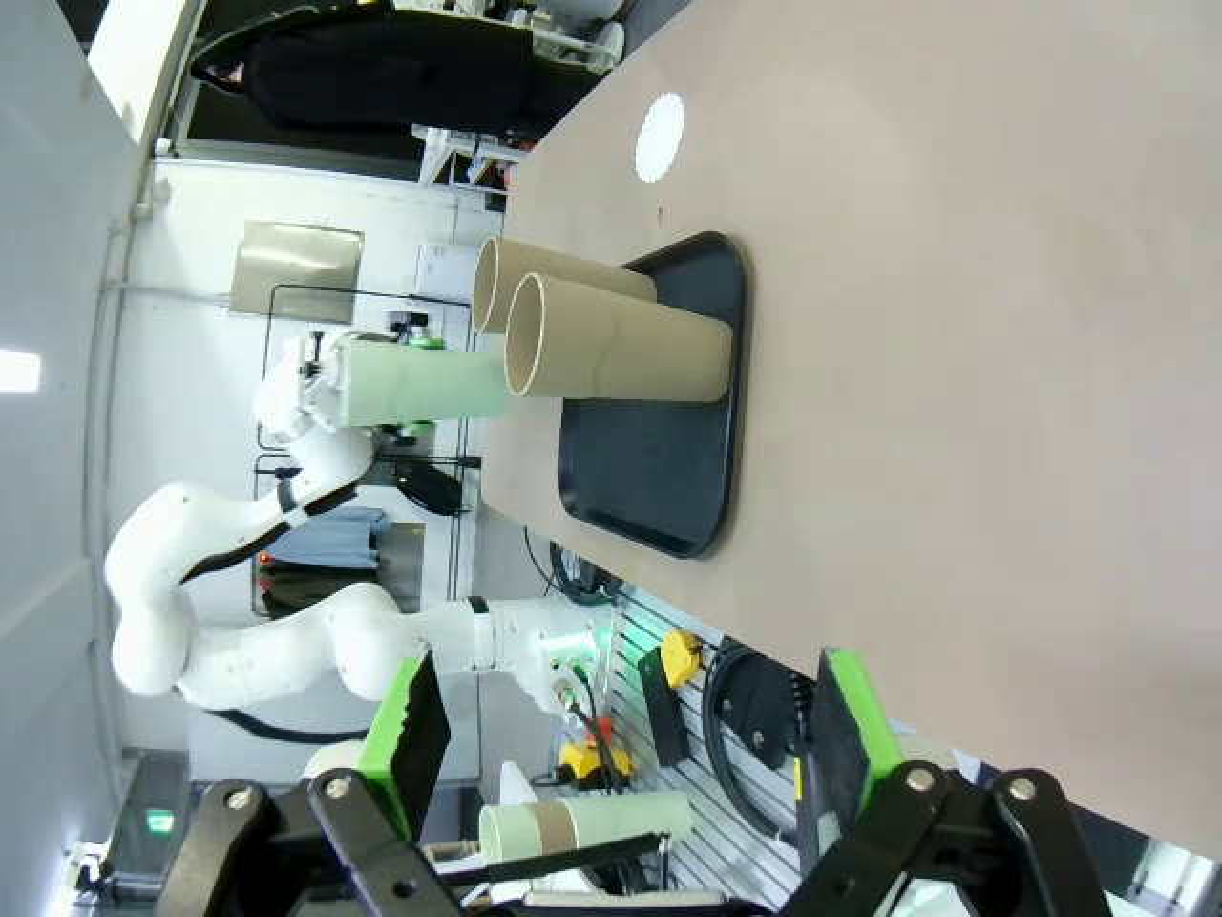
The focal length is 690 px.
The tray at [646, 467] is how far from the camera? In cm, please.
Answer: I'd estimate 63.3 cm.
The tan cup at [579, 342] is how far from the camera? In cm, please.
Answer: I'd estimate 44.4 cm.
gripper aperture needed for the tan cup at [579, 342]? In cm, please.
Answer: 7.1 cm wide.
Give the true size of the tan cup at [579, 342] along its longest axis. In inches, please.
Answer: About 6.5 in, I think.
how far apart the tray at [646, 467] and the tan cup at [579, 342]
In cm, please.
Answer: Looks like 21.1 cm.
